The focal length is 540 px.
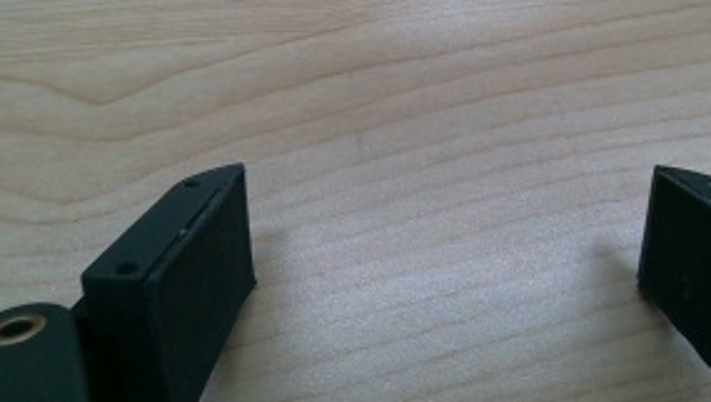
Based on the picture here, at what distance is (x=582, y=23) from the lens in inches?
5.15

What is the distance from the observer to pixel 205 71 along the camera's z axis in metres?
0.13

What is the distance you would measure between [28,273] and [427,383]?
0.08m

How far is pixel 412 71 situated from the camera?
12.8 cm

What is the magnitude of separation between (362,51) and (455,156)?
36 millimetres

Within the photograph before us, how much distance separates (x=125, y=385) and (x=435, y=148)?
7.6 cm

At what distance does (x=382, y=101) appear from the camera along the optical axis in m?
0.12

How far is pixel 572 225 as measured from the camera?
10.9 cm

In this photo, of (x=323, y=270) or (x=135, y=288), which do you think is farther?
(x=323, y=270)

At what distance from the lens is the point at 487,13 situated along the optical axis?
13.4 centimetres

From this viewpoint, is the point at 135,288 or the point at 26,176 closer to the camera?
the point at 135,288

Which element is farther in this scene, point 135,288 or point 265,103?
point 265,103

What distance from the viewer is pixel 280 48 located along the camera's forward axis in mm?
134

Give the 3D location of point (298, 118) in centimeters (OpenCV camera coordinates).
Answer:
(-1.3, -1.9, 12.5)

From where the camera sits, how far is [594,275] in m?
0.10

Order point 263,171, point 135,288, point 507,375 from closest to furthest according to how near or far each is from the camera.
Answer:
point 135,288 < point 507,375 < point 263,171

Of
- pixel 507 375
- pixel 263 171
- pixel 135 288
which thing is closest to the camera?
pixel 135 288

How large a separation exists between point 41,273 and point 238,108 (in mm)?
52

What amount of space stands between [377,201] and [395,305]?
0.02 metres

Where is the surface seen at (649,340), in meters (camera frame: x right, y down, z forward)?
(0.055, 0.026, 0.099)

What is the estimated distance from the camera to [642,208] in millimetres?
109

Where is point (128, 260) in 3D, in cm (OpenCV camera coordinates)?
(-2.7, 0.7, 6.6)

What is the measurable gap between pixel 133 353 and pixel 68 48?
102 mm
